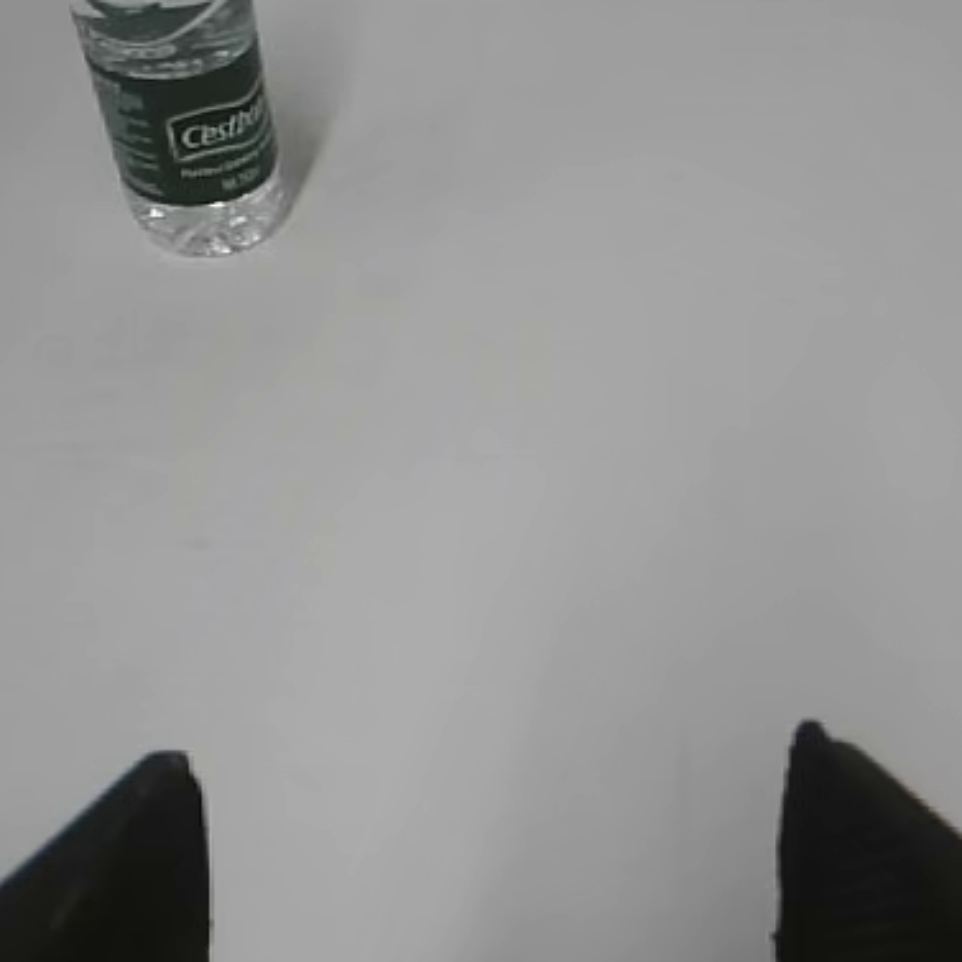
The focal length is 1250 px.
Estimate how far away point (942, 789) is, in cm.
36.3
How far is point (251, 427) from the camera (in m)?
0.442
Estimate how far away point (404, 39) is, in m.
0.578
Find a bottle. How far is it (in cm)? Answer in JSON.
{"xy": [187, 131], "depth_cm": 44.1}
